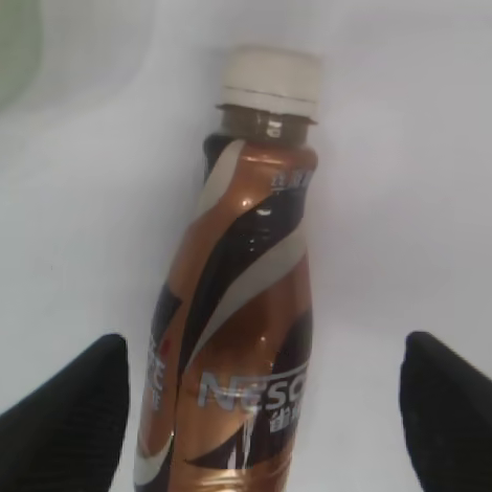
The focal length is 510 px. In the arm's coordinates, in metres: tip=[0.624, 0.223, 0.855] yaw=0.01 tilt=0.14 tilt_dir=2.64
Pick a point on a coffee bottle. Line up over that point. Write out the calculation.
Coffee bottle: pixel (238, 304)
Going straight down, the gripper lands at: (278, 299)
Gap right in the picture ≈ -0.012 m
Gap up in the picture ≈ -0.001 m
Picture right, in the arm's axes = (cos(yaw), sin(yaw)) = (cos(0.01), sin(0.01)) = (1.000, 0.010)
Picture up, in the arm's axes = (-sin(yaw), cos(yaw)) = (-0.010, 1.000)
Move = gap right × picture right + gap up × picture up = -0.012 × (1.000, 0.010) + (-0.001) × (-0.010, 1.000) = (-0.012, -0.001) m
Target = tip + move = (0.624, 0.223) + (-0.012, -0.001) = (0.612, 0.222) m
Distance to move = √((-0.012)² + (-0.001)²) = 0.012 m
Already lined up (within 0.02 m)? 0.012 < 0.02, so yes
